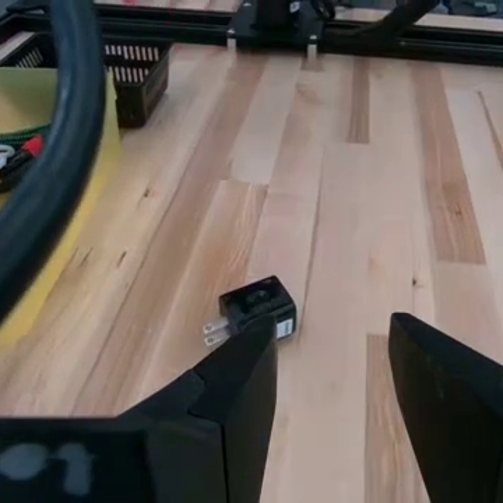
**Question:** What's the straight-line gap from fingertip to the black plug? [inches] Tell me briefly.
**Answer:** The fingertips are 6.5in from the black plug.

